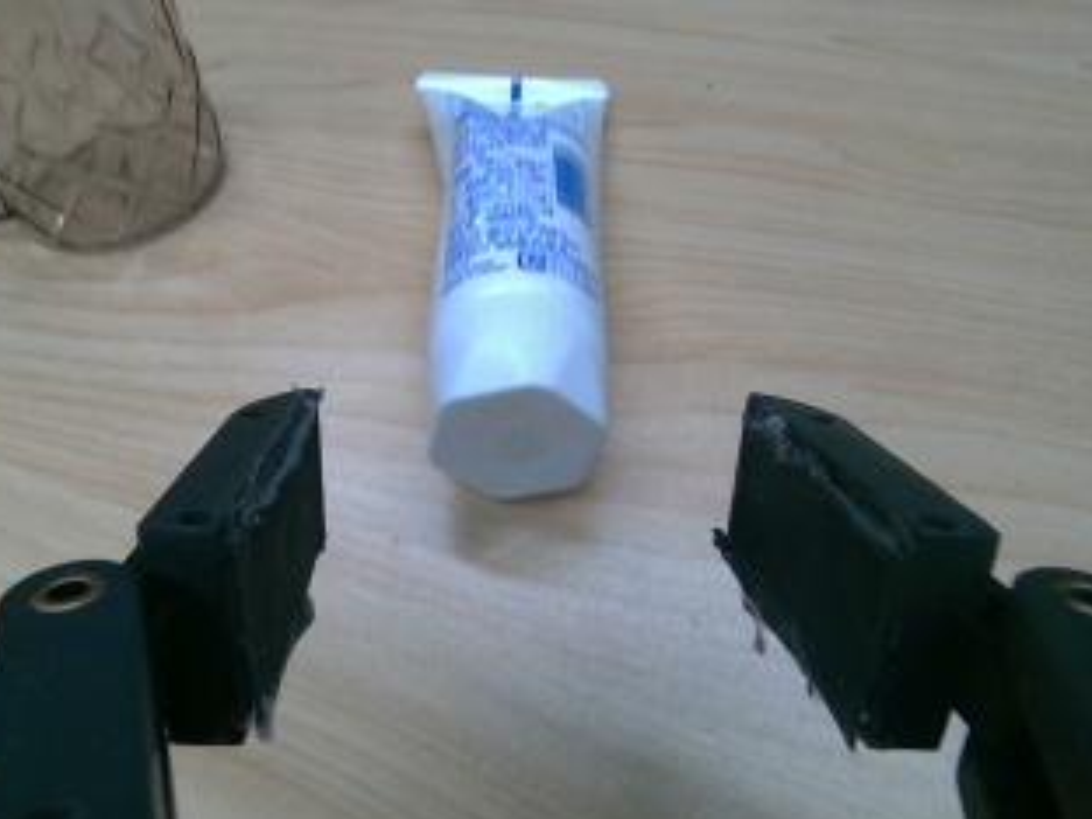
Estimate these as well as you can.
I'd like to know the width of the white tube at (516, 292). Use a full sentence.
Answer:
The estimated width of the white tube at (516, 292) is 3.5 cm.
